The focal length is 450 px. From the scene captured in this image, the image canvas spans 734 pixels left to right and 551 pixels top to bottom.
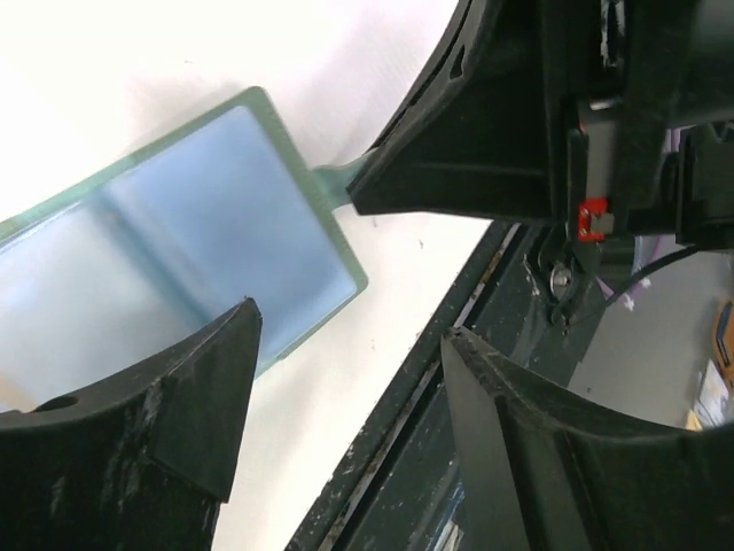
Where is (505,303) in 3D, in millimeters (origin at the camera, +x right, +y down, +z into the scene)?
(95, 16, 315)

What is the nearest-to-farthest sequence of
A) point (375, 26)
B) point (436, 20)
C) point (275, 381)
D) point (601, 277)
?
point (275, 381) → point (375, 26) → point (436, 20) → point (601, 277)

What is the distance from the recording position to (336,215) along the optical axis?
0.228m

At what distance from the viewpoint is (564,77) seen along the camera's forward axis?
0.109 metres

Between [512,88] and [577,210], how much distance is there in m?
0.041

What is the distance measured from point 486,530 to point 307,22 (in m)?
0.222

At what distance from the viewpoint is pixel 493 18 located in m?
0.102

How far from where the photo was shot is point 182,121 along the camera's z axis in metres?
0.182

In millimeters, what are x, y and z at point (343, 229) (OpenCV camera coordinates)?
(-14, -27, 231)

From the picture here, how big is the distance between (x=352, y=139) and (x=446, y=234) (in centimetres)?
8.4

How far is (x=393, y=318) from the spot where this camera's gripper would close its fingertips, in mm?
105

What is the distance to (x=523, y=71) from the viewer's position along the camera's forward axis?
12.1 cm

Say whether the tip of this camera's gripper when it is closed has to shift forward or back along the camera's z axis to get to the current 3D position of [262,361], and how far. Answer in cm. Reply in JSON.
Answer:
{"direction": "forward", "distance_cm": 4.8}

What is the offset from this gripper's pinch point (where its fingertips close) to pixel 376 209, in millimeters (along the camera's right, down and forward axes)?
(9, -48, 36)

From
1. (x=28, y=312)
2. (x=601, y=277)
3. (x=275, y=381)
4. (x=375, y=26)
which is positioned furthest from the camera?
(x=601, y=277)

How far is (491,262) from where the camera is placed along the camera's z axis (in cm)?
30.8

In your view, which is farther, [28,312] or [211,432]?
[28,312]

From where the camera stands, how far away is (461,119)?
141 mm

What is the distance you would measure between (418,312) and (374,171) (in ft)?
0.378

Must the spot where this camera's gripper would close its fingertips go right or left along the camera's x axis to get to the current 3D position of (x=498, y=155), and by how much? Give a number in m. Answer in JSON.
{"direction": "right", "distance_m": 0.049}

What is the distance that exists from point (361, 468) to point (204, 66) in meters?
0.213

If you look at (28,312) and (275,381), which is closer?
(28,312)

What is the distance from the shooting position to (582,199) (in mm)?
131

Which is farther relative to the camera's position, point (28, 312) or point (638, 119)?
point (28, 312)

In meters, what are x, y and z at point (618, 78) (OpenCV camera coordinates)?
(0.062, -0.050, 0.110)

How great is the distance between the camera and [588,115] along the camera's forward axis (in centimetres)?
11.2

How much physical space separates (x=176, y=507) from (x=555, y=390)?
8.2 centimetres
